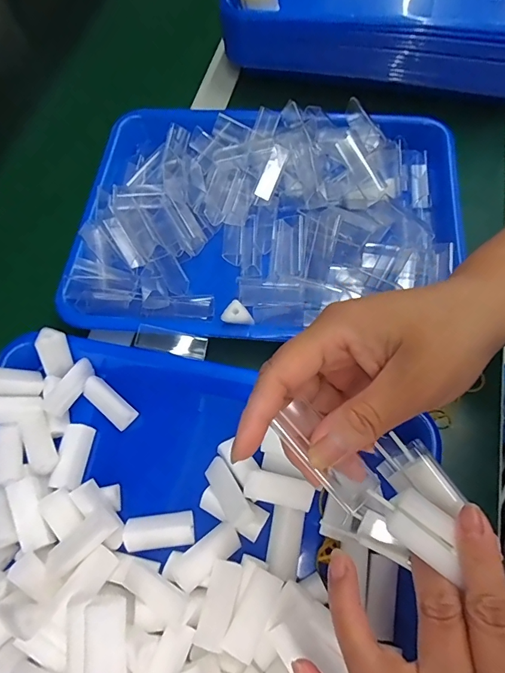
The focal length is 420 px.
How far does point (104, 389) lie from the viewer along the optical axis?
323 mm

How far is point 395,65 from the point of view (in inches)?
16.33

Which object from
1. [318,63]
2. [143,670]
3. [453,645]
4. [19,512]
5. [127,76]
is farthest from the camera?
[127,76]

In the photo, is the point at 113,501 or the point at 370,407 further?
the point at 113,501

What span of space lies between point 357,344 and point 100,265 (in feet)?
0.839

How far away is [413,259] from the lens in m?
0.345

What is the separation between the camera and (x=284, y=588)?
24.3 centimetres

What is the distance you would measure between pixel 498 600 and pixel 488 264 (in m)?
0.150

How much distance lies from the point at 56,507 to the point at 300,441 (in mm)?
179

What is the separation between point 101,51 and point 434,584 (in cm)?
146.1

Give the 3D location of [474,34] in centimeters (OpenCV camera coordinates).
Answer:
(20.0, -27.2, 37.8)

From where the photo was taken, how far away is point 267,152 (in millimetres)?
386

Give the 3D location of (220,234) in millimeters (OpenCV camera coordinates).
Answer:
(-29, -94, 387)

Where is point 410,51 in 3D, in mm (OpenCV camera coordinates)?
(152, -273, 401)

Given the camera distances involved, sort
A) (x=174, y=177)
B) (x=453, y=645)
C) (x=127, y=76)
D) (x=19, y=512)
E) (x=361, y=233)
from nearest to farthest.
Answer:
(x=453, y=645), (x=19, y=512), (x=361, y=233), (x=174, y=177), (x=127, y=76)

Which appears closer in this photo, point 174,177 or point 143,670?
point 143,670

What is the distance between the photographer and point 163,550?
28.1 centimetres

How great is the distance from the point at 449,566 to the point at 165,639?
0.552ft

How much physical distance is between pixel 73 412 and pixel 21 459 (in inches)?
1.86

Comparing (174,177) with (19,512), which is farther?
(174,177)

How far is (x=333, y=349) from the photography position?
0.184 m

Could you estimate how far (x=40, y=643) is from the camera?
241 mm

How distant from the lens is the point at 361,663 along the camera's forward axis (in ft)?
0.554
